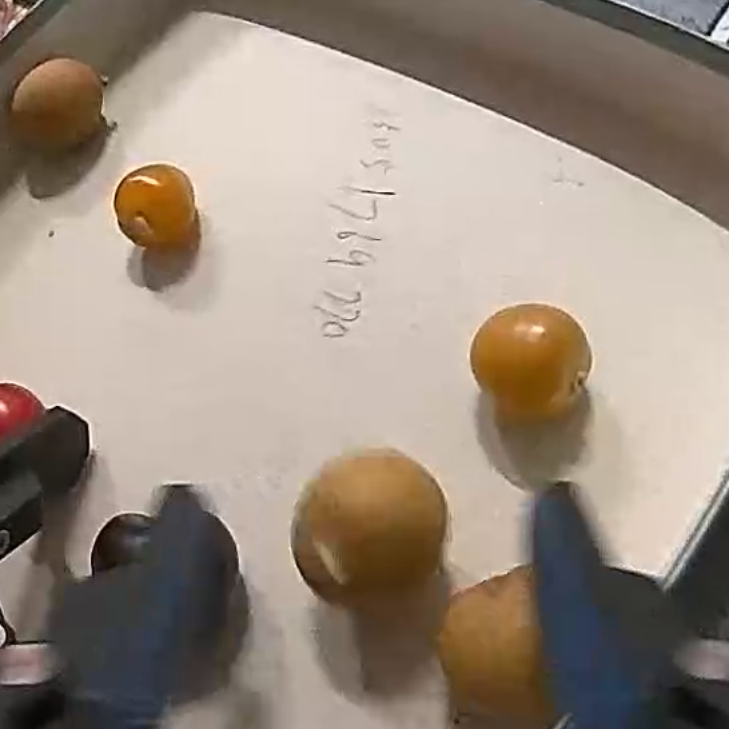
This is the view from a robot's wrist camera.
Is the tan round fruit at column 373, row 518 wider than 60 millimeters in width?
Answer: No.
For the tan round fruit at column 373, row 518 to end up at the red tomato at column 2, row 410, does it shift right or left?
Answer: Left.
